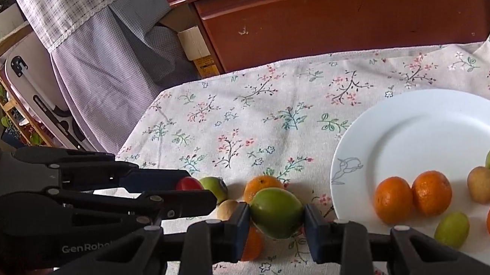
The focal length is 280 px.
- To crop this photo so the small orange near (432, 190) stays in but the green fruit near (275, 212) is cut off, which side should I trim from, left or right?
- Left.
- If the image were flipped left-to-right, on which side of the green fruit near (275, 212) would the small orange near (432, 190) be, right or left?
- Left.
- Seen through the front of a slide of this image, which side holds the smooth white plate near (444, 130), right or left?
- Right.
